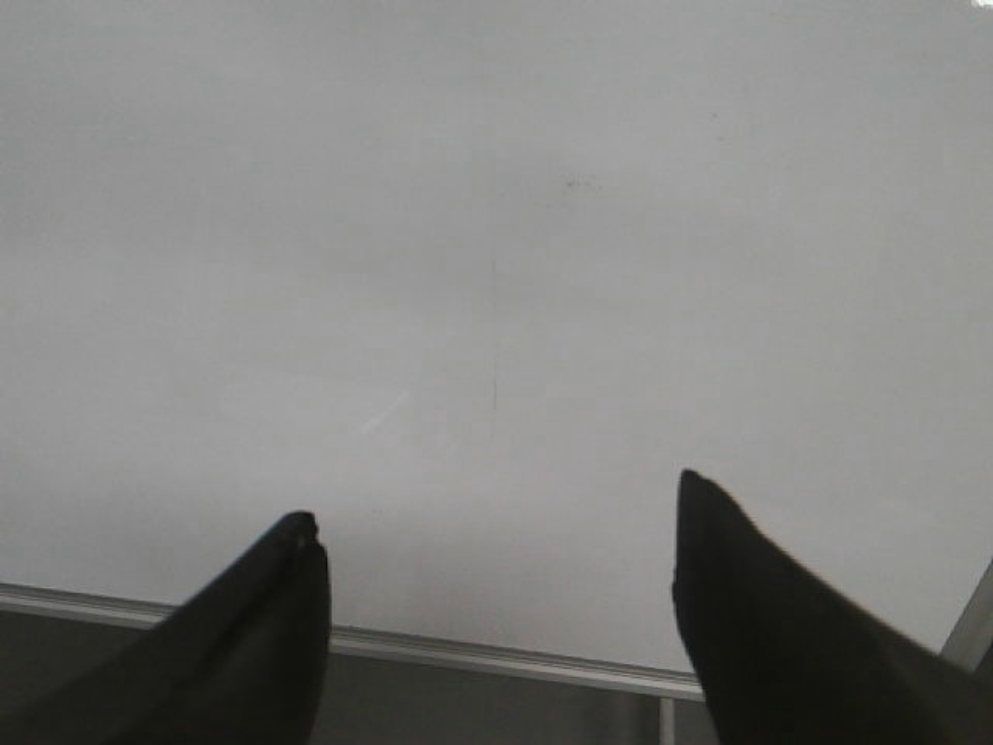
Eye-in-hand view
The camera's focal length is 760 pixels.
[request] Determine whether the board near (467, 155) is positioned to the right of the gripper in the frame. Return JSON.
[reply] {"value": false}
